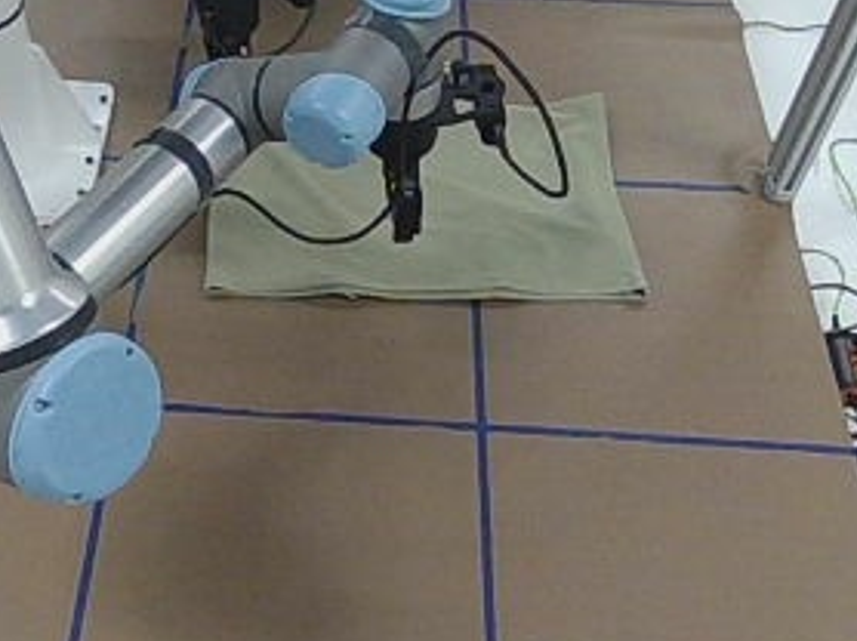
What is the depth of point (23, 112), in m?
1.379
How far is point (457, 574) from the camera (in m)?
1.133
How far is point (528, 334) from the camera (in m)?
1.315
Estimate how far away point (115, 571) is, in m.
1.131
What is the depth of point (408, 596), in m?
1.121
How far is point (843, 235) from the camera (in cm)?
155.4
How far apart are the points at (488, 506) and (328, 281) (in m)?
0.344
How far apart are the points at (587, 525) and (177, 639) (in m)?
0.432
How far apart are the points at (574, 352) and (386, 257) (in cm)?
25.1
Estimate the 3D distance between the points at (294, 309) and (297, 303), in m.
0.009
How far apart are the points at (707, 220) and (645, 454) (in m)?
0.382
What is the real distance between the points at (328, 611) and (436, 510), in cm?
16.3
